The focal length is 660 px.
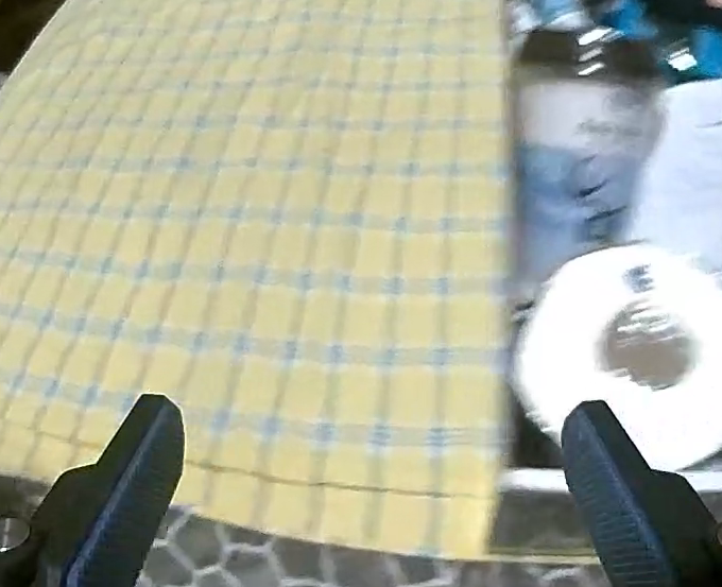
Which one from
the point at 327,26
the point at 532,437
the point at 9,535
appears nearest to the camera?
the point at 9,535

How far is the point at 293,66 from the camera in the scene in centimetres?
51.2

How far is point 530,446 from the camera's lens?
218mm

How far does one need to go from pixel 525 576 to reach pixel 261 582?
0.126m

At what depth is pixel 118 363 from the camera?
14.70 inches

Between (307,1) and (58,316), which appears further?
(307,1)

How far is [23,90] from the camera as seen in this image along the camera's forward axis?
553mm

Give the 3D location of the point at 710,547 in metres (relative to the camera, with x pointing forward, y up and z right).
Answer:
(0.082, -0.039, 0.051)

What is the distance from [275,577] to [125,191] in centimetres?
29.5

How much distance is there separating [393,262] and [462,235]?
4.7 centimetres

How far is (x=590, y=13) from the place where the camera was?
0.387 m

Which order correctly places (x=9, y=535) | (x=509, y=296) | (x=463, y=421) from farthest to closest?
1. (x=509, y=296)
2. (x=463, y=421)
3. (x=9, y=535)

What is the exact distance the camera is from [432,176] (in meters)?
0.430

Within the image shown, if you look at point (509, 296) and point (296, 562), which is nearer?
point (296, 562)

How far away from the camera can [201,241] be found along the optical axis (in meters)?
0.417

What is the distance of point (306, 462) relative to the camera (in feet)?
1.076

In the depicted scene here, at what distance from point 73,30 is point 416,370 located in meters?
0.525

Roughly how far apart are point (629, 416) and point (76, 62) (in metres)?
0.577

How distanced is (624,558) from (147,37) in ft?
2.013

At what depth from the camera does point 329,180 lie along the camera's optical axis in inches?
17.17

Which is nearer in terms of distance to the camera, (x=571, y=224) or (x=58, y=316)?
(x=571, y=224)

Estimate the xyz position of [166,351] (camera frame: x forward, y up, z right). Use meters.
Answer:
(0.374, -0.036, -0.115)

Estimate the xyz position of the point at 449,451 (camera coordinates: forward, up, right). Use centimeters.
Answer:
(32.4, -8.1, 4.4)
